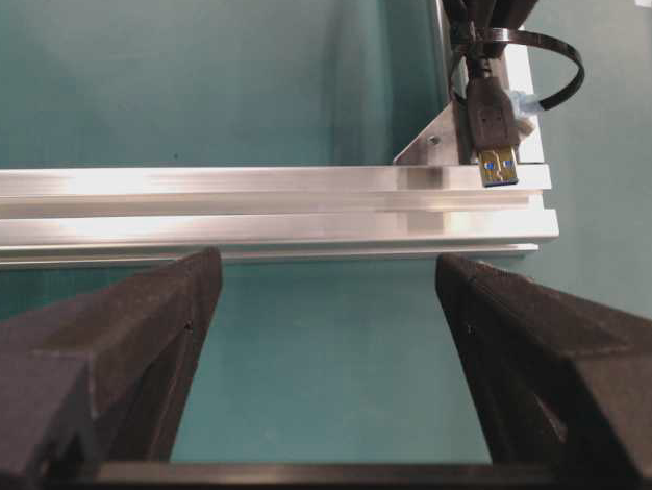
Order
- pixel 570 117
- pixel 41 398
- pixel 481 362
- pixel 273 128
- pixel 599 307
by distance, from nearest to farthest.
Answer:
pixel 41 398 → pixel 599 307 → pixel 481 362 → pixel 273 128 → pixel 570 117

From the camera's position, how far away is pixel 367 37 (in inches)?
11.75

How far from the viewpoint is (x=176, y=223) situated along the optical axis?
23.7cm

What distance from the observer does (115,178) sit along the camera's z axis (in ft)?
0.78

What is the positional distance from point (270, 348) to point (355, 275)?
4.5 cm

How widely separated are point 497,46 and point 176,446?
18.2 centimetres

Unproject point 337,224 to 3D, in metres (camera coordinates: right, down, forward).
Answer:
(0.004, -0.007, 0.244)

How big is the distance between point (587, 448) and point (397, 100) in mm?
222

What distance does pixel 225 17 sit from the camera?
29.2cm

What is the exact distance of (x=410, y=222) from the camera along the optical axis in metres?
0.25

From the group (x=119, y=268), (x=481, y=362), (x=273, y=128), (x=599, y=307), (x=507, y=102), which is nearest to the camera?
(x=599, y=307)

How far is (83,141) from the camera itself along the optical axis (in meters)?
0.27

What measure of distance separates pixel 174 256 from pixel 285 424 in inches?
2.97

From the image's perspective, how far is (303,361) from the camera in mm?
256

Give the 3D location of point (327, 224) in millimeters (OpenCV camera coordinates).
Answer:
(1, -7, 243)

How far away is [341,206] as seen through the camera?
24.6cm

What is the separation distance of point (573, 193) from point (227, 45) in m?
0.16

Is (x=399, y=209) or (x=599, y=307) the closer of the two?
(x=599, y=307)

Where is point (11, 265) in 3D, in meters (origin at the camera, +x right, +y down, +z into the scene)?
(-0.116, 0.008, 0.242)

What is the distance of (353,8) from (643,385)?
24.9cm

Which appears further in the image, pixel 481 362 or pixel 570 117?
pixel 570 117

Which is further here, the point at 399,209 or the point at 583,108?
the point at 583,108

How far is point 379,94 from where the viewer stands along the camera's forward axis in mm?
291
